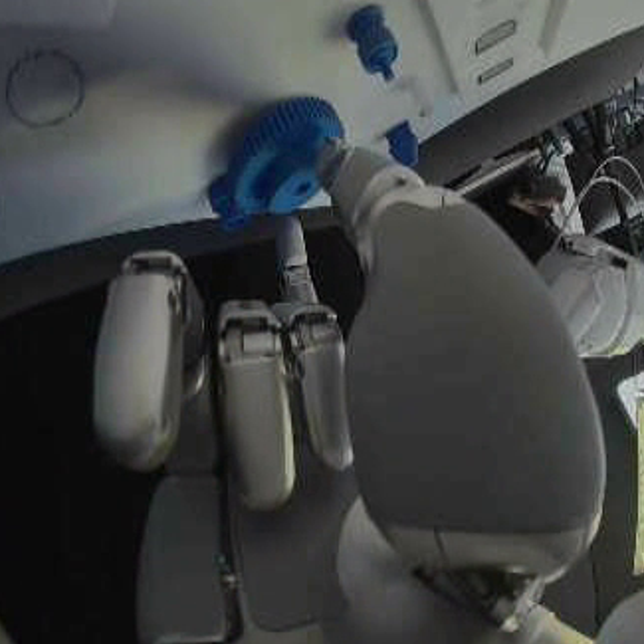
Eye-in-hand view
Is point (468,100) further away from the camera than point (218,80)?
=> yep
What's the distance from my viewpoint to point (534,90)? Measure in cm.
=> 16.1 cm
i need the depth for point (337,70)
Measure in cm.
=> 9.0 cm
